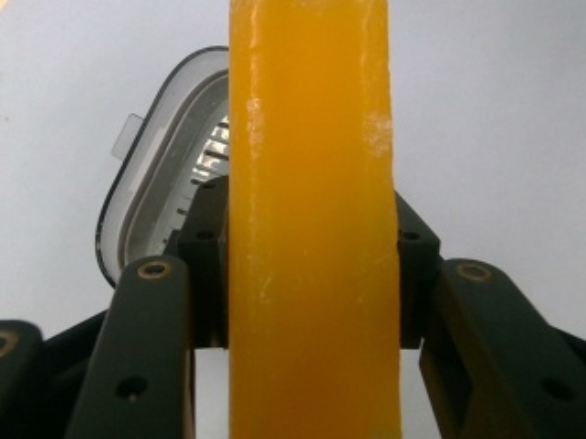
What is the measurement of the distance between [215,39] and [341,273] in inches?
8.50

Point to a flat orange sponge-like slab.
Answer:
(310, 211)

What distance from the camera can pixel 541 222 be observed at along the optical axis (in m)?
0.22

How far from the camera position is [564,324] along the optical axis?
0.21m

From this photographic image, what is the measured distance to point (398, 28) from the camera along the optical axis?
0.24m

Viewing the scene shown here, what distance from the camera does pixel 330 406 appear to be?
0.07 meters

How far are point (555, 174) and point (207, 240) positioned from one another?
0.21 meters

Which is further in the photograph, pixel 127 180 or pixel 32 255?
pixel 32 255

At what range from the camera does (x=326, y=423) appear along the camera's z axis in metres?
0.07

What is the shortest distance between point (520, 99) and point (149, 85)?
21.5cm

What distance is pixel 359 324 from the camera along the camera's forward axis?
73 mm

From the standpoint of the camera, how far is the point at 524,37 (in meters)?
0.24

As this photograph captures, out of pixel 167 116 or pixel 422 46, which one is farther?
pixel 422 46

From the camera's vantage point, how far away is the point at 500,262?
0.695ft

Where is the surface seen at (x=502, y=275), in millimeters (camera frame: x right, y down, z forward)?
(40, 11, 79)

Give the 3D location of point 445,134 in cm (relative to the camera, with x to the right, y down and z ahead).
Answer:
(8.4, -4.7, 22.5)

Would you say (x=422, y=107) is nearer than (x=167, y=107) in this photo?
No

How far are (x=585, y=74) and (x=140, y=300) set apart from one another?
268mm
